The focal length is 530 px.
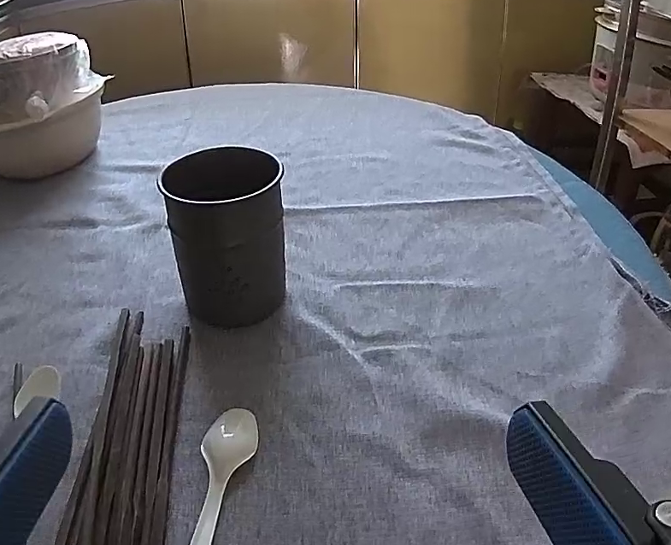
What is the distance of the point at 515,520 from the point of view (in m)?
0.247

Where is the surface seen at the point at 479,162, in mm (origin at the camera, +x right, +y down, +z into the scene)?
(163, -122, 569)

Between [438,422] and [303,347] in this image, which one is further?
[303,347]

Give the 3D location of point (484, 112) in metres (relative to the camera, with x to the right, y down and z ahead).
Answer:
(0.435, -0.454, 1.425)

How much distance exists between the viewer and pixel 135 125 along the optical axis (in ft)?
2.185

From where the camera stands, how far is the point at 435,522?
0.817 ft

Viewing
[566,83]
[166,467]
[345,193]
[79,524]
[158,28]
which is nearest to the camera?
[79,524]

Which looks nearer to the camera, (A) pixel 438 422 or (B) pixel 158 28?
(A) pixel 438 422

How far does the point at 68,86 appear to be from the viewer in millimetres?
512

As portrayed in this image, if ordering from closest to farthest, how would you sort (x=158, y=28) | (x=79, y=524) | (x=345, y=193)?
1. (x=79, y=524)
2. (x=345, y=193)
3. (x=158, y=28)

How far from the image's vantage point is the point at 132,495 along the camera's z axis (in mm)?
252

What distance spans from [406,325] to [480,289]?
0.074m

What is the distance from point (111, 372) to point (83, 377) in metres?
0.023

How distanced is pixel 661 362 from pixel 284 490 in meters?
0.276

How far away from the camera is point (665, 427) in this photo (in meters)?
0.285

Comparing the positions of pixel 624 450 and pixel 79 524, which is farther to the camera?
pixel 624 450

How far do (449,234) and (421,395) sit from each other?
0.185 m

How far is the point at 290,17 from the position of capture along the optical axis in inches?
46.42

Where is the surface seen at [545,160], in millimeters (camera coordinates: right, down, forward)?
(254, -131, 584)

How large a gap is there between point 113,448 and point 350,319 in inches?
7.20

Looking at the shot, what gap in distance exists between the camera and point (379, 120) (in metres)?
0.664

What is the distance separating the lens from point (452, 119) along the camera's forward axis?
66.9cm

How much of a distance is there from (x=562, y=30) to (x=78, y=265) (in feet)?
4.682
